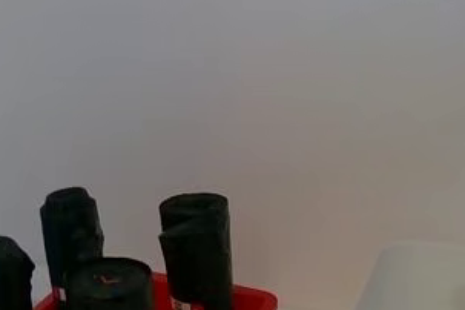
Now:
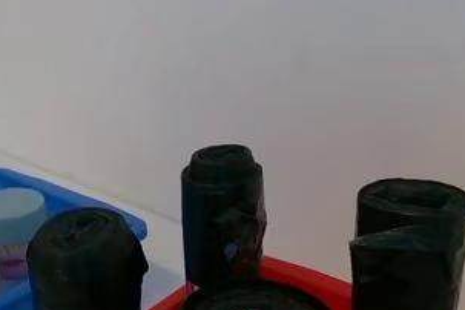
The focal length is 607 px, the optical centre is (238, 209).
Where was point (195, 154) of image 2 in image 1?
[48, 196]
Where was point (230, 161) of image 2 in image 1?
[73, 198]
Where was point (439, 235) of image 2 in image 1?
[210, 223]
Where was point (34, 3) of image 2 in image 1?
out of view
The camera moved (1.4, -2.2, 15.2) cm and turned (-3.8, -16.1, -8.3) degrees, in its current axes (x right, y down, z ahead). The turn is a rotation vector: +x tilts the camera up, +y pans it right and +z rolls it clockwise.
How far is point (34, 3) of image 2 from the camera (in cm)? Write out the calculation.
Same point in image 1: out of view, so can't triangulate
Depth by eye ~ 58.9 cm
